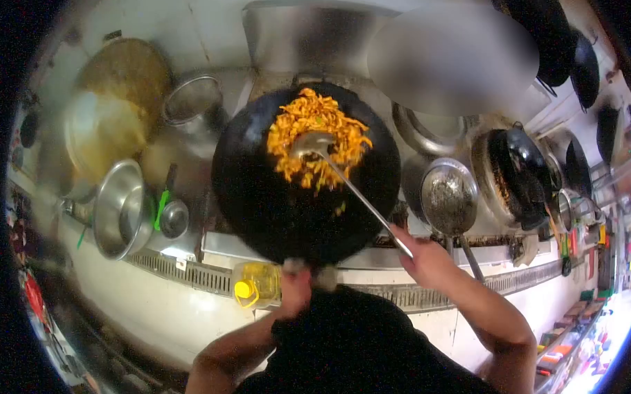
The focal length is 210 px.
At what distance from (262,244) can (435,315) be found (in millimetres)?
1373

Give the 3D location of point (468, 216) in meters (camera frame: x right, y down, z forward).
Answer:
(0.561, 0.073, 0.633)

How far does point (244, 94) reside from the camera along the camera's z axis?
0.871 meters

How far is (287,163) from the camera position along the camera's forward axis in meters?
0.634

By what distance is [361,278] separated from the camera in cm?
133.5

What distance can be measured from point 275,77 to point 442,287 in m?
1.050

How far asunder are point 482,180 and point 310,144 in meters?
0.788

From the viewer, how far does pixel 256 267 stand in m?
1.279

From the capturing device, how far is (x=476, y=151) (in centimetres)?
76.3

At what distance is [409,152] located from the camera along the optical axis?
2.636 feet

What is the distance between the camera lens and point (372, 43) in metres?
1.104

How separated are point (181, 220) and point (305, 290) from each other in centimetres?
52.8

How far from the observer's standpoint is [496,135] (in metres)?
0.773

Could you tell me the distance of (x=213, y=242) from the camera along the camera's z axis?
0.665m

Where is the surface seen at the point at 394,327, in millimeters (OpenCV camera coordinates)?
(173, 297, 394)

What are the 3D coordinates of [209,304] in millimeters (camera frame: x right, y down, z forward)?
(-720, 715, 1167)

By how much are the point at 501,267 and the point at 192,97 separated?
2532 mm
